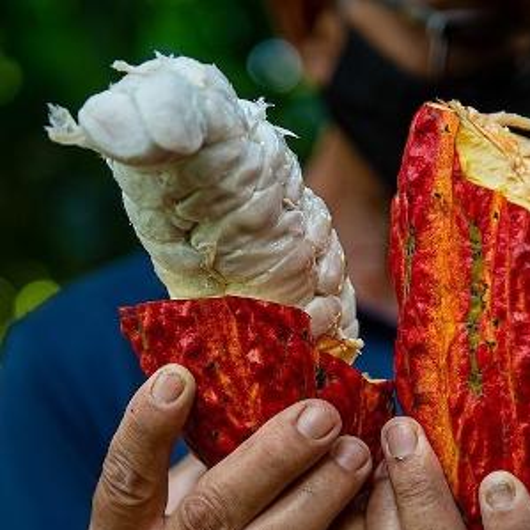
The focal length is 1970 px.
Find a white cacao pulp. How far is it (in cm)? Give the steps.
Position in the image: (215, 190)
Edge pixels: (112, 87), (357, 335)
Size in the image = sqrt((357 - 112)^2 + (335 - 87)^2) = 349 px
Real size: about 10.8 cm
Depth = focal length * real size / size in the image = 1970 * 10.8 / 349 = 61.0 cm
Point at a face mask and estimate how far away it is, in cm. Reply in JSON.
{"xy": [488, 89], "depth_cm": 95.1}
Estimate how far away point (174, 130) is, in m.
0.577
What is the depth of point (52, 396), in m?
0.951
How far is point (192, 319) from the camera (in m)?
0.634
